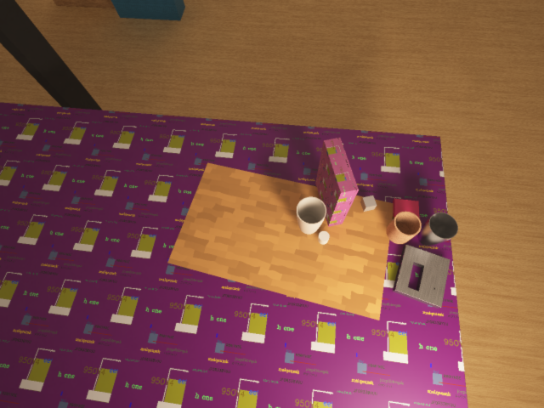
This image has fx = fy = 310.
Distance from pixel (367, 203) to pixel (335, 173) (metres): 0.21
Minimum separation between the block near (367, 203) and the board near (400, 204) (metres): 0.05
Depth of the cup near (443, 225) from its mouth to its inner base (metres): 0.09
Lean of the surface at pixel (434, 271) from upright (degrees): 90
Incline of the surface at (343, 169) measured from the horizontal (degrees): 0
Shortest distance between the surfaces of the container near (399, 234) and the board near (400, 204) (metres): 0.01
